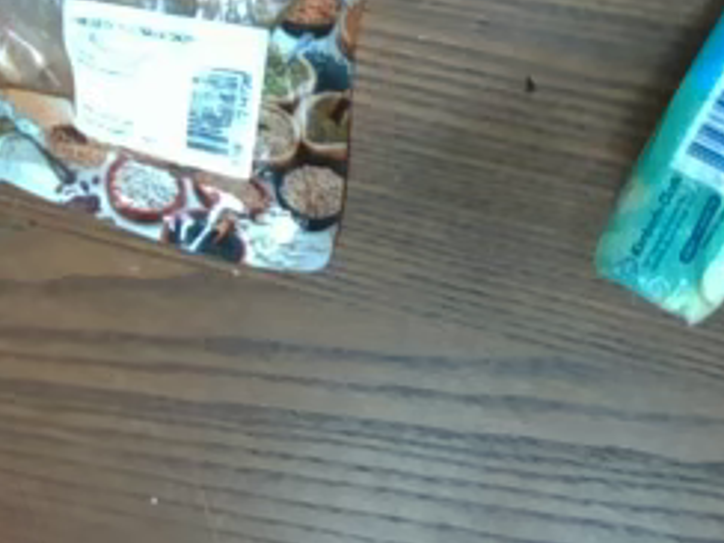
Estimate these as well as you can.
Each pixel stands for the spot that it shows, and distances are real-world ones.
Distance (pixel 387,78, pixel 265,458) = 12.2 centimetres
pixel 461,541 camera depth = 28.5 centimetres
camera depth of pixel 511,43 = 24.0 centimetres
distance from camera to pixel 111,316 = 29.8 centimetres
